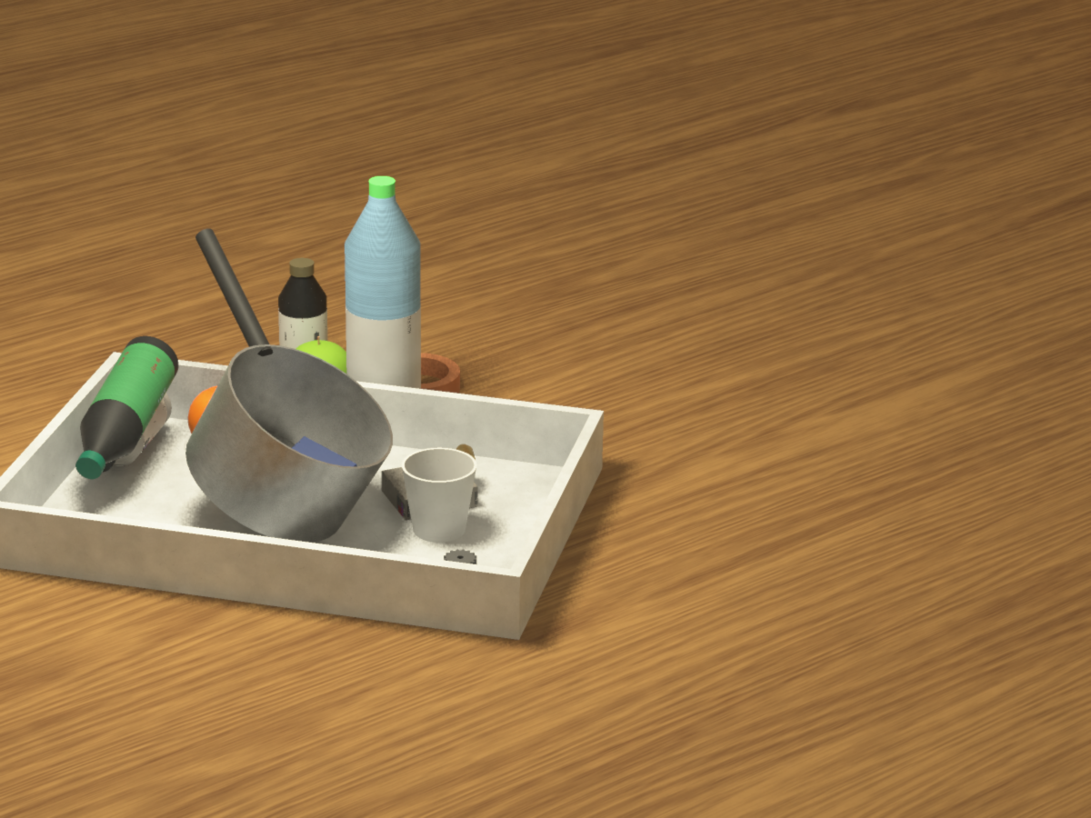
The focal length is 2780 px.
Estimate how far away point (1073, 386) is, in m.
3.450
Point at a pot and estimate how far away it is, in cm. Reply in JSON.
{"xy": [291, 413], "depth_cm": 314.5}
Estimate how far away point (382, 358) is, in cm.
324.2
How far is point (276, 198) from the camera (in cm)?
396.8
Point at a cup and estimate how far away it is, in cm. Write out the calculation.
Location: (439, 492)
Edge pixels: (439, 448), (439, 542)
Apparent size = 542 − 448 = 94 px
Real size ≈ 10.7 cm
Distance from the camera = focal length × real size ÷ apparent size = 2780 × 10.7 ÷ 94 = 316.4 cm
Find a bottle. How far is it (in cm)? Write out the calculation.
Location: (125, 404)
Edge pixels: (97, 394), (148, 423)
Apparent size = √((148 − 97)² + (423 − 394)²) = 59 px
Real size ≈ 6.5 cm
Distance from the camera = focal length × real size ÷ apparent size = 2780 × 6.5 ÷ 59 = 306.3 cm
